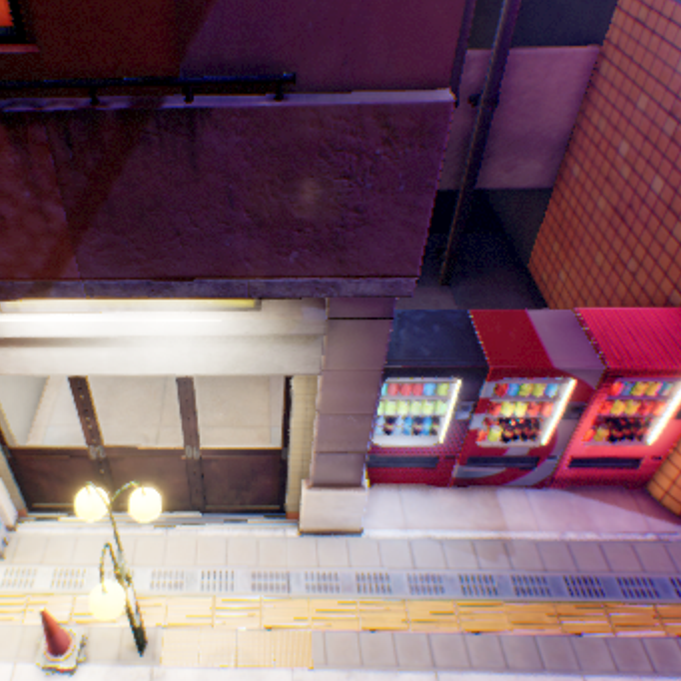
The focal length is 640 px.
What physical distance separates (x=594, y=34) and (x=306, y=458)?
696cm

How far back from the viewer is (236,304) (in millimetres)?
5053

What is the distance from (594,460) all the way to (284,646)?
408 centimetres

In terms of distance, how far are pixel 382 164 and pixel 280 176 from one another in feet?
1.72

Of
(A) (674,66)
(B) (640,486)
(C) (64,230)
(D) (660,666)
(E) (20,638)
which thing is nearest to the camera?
(C) (64,230)

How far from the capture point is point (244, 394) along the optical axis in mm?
8869

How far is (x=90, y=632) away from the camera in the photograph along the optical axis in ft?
20.6

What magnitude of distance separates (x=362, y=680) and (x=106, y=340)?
161 inches

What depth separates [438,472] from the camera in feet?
25.7

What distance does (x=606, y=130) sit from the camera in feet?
29.6

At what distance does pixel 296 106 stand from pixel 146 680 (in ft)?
18.3

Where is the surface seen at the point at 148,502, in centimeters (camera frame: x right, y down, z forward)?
(-159, 133, 507)

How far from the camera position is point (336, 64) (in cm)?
310

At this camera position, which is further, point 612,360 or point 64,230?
point 612,360

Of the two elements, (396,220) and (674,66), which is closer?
(396,220)

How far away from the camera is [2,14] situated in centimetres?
403

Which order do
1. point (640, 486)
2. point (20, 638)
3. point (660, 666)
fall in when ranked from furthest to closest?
point (640, 486) > point (660, 666) > point (20, 638)

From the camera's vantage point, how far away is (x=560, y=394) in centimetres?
731

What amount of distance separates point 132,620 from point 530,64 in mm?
8413

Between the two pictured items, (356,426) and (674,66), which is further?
(674,66)

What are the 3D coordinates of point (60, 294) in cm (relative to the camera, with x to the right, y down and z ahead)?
(-173, -29, 369)

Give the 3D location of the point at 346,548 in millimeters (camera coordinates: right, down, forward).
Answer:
(6, 2322, 7358)

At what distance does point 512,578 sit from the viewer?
7366 millimetres
